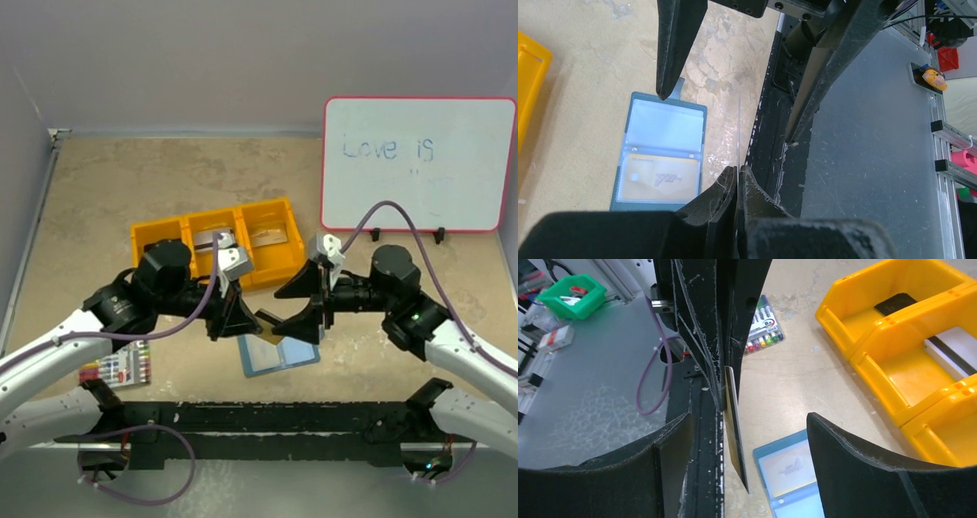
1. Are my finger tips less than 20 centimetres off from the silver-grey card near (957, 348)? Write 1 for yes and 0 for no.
0
